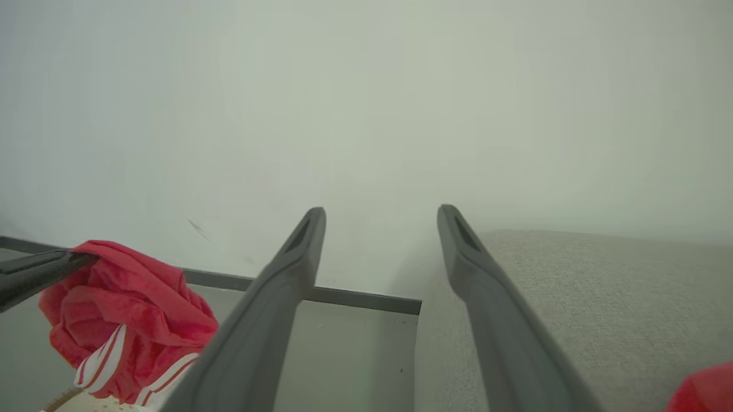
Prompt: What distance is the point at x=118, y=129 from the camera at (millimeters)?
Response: 445 millimeters

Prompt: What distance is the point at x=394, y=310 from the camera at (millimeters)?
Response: 595 millimeters

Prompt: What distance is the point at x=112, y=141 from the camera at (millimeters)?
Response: 460 millimeters

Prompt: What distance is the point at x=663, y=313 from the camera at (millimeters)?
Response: 212 millimeters

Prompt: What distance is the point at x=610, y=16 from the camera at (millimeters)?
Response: 286 millimeters

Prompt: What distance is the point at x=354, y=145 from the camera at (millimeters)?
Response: 408 millimeters

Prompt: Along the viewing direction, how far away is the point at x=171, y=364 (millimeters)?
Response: 249 millimeters

